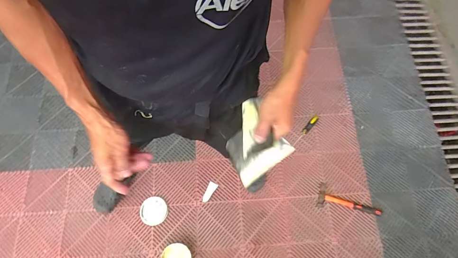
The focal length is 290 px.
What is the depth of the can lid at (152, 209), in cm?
132.8
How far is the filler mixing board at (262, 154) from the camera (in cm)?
62.4
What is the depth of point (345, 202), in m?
1.309
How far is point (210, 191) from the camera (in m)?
1.355
